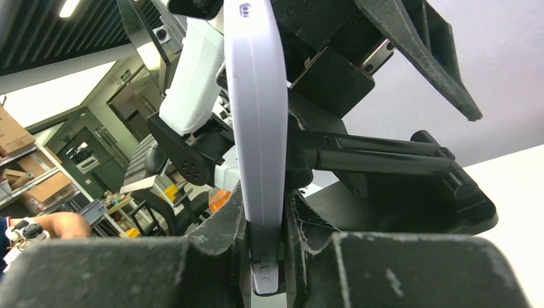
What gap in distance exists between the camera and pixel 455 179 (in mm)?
148

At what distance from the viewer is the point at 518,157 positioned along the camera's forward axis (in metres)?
0.499

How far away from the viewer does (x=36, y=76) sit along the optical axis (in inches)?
136.47

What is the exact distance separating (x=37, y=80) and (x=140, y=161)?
3800mm

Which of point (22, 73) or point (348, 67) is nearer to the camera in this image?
point (348, 67)

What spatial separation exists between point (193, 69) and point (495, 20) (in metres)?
0.500

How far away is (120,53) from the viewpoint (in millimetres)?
4370

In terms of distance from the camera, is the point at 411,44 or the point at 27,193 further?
the point at 27,193

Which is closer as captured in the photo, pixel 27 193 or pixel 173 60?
pixel 173 60

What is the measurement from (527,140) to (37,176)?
3624mm

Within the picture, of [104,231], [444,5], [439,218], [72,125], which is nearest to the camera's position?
[439,218]

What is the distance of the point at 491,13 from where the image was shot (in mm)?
472

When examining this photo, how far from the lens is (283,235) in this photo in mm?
106

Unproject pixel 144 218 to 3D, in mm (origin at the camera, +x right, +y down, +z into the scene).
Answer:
(-1151, 579, 2587)

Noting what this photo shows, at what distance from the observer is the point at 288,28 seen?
17.7cm

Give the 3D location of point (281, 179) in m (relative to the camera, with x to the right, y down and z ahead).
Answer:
(0.003, 0.007, 0.086)

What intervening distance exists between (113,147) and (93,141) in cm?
32.3

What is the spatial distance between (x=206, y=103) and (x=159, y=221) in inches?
104.75

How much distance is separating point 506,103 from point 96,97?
5656 mm

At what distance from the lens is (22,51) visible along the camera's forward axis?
309.6cm

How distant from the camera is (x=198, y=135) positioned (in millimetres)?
444

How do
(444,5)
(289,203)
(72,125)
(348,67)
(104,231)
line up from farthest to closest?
(72,125) > (104,231) > (444,5) > (348,67) > (289,203)

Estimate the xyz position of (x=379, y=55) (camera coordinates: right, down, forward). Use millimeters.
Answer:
(75, -69, 199)
